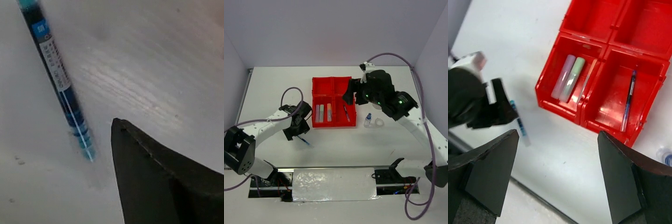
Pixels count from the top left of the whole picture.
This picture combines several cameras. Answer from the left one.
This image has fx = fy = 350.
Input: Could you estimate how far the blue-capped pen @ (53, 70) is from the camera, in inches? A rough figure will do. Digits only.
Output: 7
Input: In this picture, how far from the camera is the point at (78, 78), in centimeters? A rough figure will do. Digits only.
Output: 19
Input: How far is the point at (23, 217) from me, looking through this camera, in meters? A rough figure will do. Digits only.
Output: 0.25
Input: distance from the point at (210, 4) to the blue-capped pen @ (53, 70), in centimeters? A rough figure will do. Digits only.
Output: 8
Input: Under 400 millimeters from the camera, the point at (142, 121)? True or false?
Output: true
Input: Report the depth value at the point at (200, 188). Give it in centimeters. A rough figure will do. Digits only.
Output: 8
